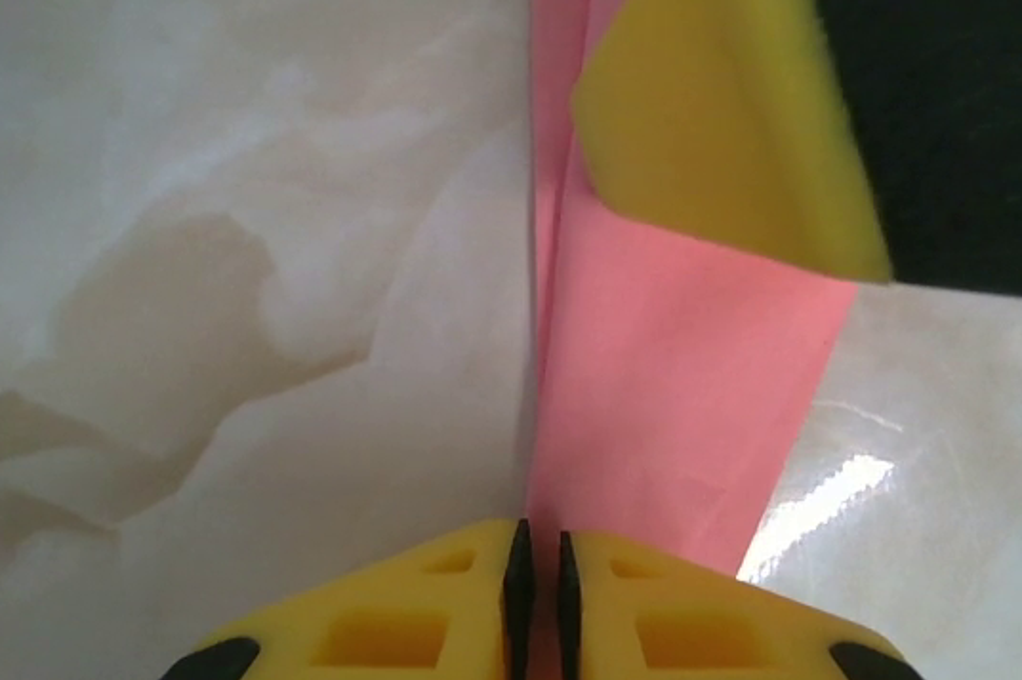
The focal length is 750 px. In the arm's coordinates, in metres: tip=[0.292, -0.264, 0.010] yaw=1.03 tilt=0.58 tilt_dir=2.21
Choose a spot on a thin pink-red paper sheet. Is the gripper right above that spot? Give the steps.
Thin pink-red paper sheet: pixel (677, 381)
Where the gripper would land: (545, 564)
Gap right in the image ≈ 0.017 m
Gap up in the image ≈ 0.023 m
Image right, in the arm's axes = (cos(yaw), sin(yaw)) = (cos(1.03), sin(1.03)) = (0.515, 0.857)
Image up, in the arm's axes = (-sin(yaw), cos(yaw)) = (-0.857, 0.515)
Move = gap right * image right + gap up * image up = 0.017 * (0.515, 0.857) + 0.023 * (-0.857, 0.515) = (-0.011, 0.026) m
New position = tip + move = (0.292, -0.264) + (-0.011, 0.026) = (0.281, -0.238) m
Length of the move = sqrt((-0.011)^2 + 0.026^2) = 0.028 m
Lined up (within 0.02 m)? 0.028 >= 0.02, so no
